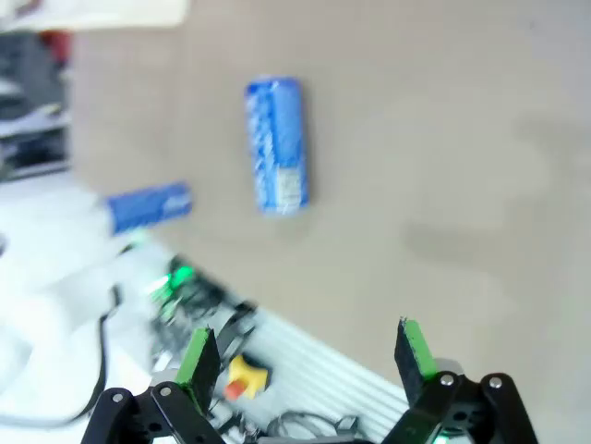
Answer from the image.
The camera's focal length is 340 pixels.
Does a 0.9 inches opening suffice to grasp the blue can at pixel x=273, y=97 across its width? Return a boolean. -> false
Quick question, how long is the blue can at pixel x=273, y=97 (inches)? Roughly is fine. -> 5 inches
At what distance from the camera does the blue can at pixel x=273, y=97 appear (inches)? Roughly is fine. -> 12 inches
